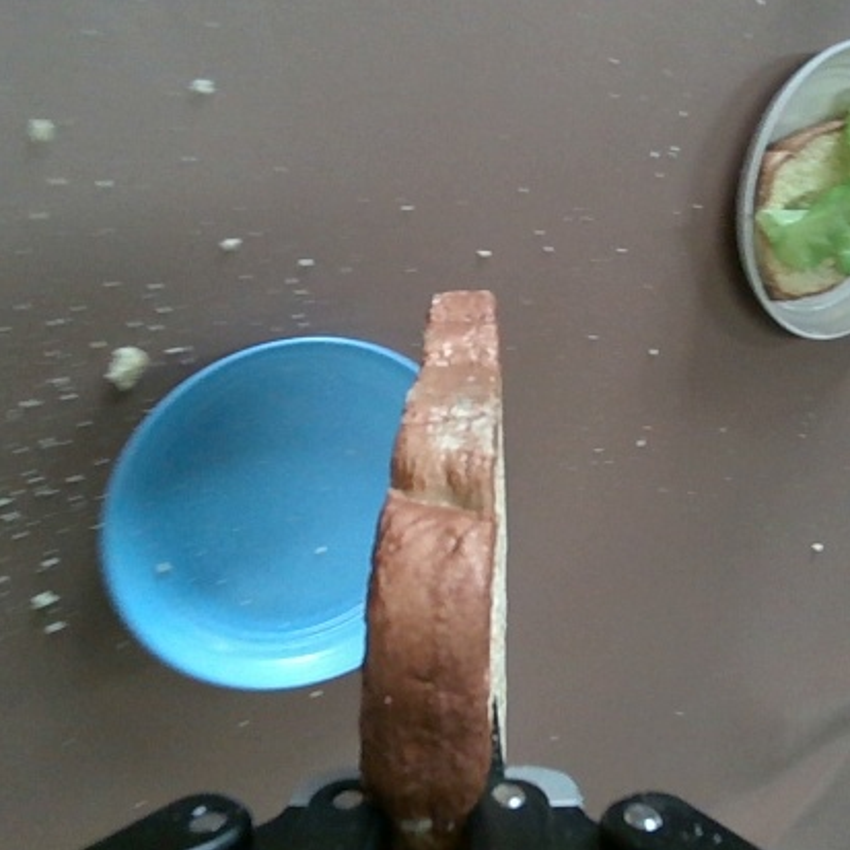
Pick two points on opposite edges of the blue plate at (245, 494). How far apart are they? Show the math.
Physical size ≈ 18.3 cm
Opposite edges: (214, 681), (278, 341)
Apparent size = √((278 − 214)² + (681 − 341)²) = 346 px
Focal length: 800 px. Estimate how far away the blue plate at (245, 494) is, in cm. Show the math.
Depth = focal length × physical size / apparent size = 800 × 18.3 / 346 = 42.3 cm
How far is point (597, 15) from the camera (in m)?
0.436
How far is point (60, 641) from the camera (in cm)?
39.4
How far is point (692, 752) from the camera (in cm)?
69.3
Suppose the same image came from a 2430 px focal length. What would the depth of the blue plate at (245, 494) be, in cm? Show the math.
Depth = focal length × physical size / apparent size = 2430 × 18.3 / 346 = 128.5 cm
